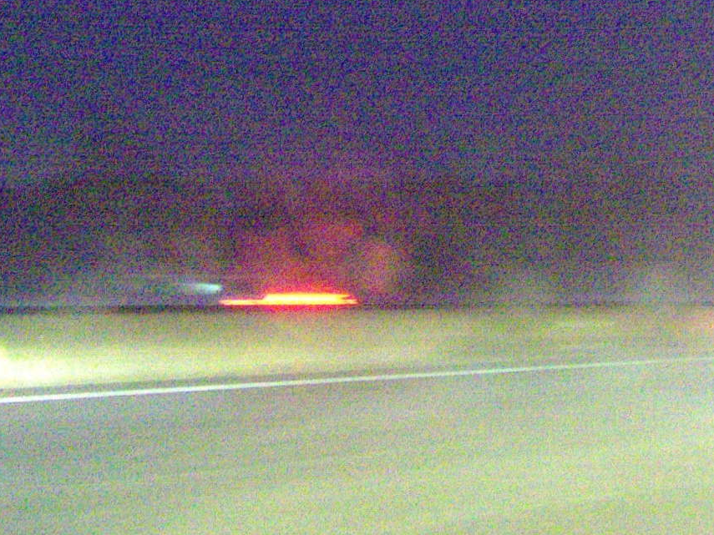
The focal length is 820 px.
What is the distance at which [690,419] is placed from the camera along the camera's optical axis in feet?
25.3

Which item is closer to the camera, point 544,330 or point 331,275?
point 544,330

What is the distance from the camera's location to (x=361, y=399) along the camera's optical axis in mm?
8895

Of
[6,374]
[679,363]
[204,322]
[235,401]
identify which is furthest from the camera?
[679,363]

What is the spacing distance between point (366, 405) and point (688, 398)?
11.9ft

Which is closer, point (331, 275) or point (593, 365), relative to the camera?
point (593, 365)

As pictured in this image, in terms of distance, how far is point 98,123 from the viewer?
3744 cm

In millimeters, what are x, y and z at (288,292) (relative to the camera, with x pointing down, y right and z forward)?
(494, -1343, 17002)

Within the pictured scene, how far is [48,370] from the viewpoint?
9.95m

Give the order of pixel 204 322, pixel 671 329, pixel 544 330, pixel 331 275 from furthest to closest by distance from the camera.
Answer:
1. pixel 331 275
2. pixel 671 329
3. pixel 544 330
4. pixel 204 322

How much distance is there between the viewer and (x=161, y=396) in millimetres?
9554

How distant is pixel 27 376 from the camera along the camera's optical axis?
9.81 m

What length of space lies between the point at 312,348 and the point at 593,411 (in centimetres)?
436

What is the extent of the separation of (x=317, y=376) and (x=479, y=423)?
365cm

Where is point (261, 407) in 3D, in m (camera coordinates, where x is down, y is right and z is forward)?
(1.38, -0.95, 8.58)

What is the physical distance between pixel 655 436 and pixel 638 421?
62cm

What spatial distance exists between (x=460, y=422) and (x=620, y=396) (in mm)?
2221

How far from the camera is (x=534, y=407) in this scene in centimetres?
843

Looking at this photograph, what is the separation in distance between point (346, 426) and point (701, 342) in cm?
941

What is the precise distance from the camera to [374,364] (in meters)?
11.5

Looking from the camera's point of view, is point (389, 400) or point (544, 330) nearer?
point (389, 400)

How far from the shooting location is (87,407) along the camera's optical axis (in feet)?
27.6

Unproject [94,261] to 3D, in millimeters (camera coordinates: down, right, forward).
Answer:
(-259, -11256, 37351)
